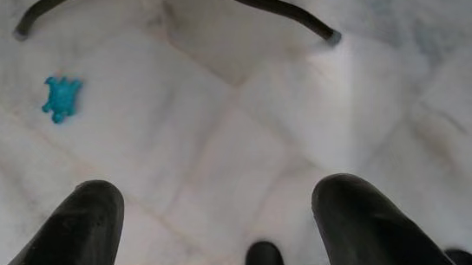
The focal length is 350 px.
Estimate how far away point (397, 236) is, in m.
0.069
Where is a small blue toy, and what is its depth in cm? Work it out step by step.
Pixel: (62, 98)
Edges: (55, 123), (65, 77)
Size in pixels = sqrt((65 - 55)^2 + (123 - 77)^2) = 47 px
Physical size ≈ 9.0 cm
Depth = focal length * physical size / size in pixels = 350 * 9.0 / 47 = 67.0 cm
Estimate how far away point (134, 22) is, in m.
0.691
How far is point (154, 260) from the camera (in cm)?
64.2
